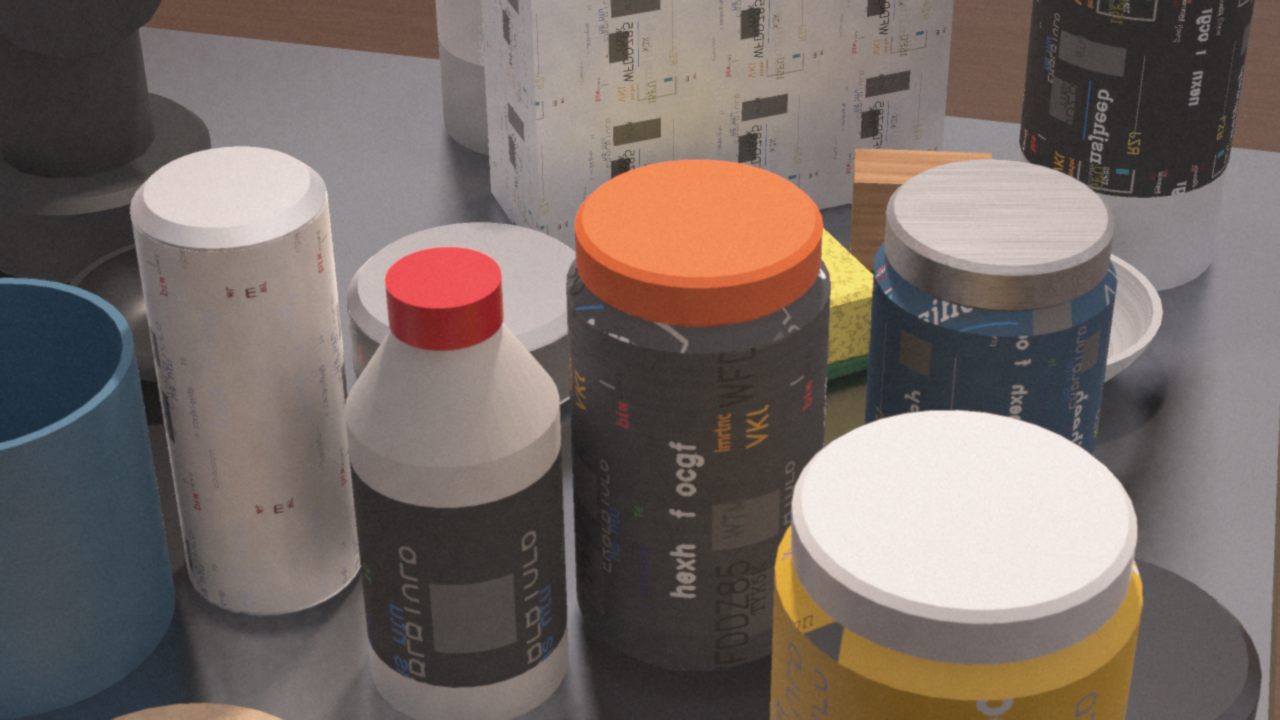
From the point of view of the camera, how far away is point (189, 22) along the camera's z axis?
8.856ft

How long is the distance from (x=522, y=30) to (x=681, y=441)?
0.245 meters

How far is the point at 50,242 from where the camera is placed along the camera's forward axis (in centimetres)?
79.3

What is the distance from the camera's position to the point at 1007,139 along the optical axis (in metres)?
0.893

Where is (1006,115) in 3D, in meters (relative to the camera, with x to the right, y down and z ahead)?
(0.416, -0.277, 2.473)

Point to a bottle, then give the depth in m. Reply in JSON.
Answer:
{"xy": [458, 499], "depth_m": 0.564}

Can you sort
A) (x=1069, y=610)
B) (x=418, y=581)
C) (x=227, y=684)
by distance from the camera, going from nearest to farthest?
(x=1069, y=610) → (x=418, y=581) → (x=227, y=684)

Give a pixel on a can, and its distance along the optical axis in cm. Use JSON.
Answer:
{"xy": [250, 375], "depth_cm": 59.6}

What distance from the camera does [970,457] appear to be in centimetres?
48.6

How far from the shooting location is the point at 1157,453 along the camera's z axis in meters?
0.713

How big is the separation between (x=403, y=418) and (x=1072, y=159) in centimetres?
31.4

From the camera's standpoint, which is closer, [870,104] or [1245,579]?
[1245,579]

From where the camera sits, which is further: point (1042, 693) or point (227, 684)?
point (227, 684)

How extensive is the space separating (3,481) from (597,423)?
0.157 metres

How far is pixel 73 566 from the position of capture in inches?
23.48

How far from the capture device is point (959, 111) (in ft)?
8.144

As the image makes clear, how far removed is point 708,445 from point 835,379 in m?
0.182

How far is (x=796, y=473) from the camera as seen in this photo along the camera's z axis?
595 mm

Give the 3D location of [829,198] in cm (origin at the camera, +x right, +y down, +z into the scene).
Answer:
(7.3, -6.3, 84.5)
